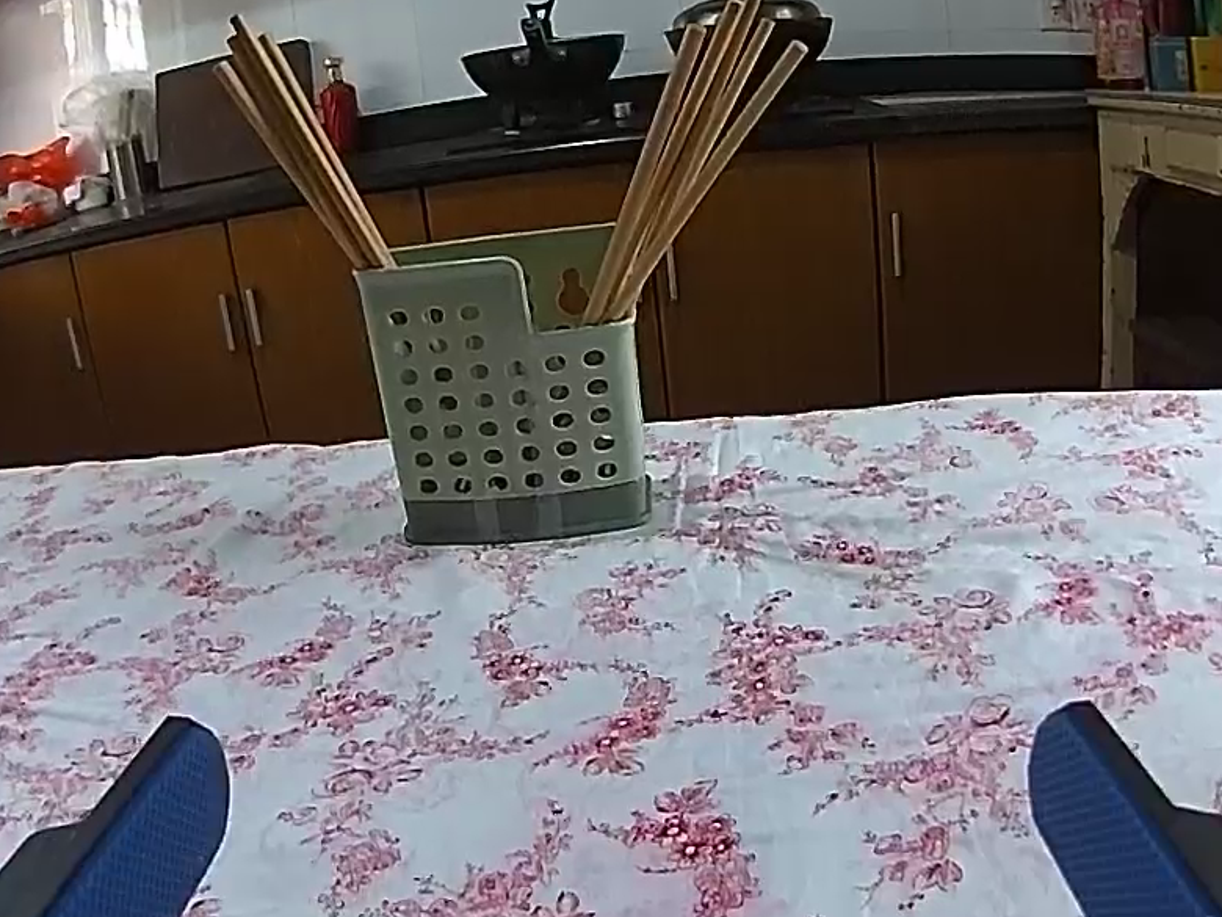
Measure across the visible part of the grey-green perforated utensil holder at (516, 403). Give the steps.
Actual size ≈ 12.5 cm
Edges: (383, 404), (637, 372)
Size in the image = sqrt((637 - 383)^2 + (404 - 372)^2) = 256 px
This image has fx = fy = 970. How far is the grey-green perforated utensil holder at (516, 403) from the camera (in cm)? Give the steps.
Depth = focal length * actual size / size in the image = 970 * 12.5 / 256 = 47.4 cm
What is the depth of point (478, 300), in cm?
43.9
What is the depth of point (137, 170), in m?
2.09
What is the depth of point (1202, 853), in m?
0.07
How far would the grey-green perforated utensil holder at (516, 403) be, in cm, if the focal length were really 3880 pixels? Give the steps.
Depth = focal length * actual size / size in the image = 3880 * 12.5 / 256 = 189.5 cm
